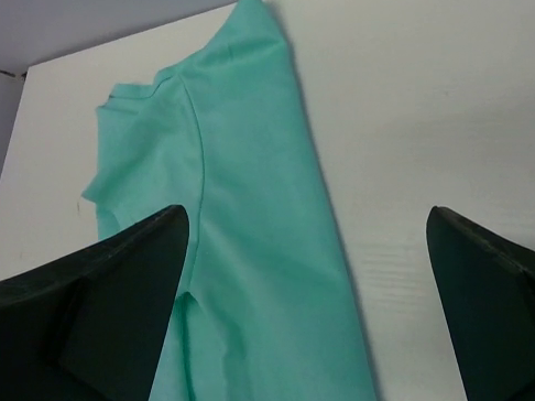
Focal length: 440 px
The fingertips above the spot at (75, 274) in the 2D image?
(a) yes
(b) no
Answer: a
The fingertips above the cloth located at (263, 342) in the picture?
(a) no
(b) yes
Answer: b
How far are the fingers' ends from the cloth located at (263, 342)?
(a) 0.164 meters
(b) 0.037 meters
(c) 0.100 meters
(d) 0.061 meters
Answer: a
